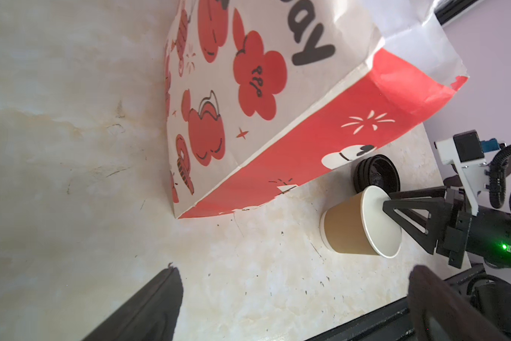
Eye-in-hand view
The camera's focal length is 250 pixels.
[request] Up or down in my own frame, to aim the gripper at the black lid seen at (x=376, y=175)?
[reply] down
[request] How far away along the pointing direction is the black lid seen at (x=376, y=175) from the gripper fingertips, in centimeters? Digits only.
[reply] 35.2
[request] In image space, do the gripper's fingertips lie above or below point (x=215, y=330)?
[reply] Above.
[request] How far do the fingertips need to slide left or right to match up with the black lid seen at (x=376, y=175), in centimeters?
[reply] right: 16.8
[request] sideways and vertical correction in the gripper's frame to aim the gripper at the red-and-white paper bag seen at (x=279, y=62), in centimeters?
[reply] left: 0.5, up: 6.6
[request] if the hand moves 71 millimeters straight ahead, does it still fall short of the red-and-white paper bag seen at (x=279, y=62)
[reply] No.
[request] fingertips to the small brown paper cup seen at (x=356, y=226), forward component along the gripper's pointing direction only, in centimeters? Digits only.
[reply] 18.2
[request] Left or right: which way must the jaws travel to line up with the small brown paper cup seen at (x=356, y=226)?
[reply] right
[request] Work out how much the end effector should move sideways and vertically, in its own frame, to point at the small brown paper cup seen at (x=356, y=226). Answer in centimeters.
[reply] right: 8.5, down: 15.2
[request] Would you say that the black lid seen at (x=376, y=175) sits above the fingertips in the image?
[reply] Yes.
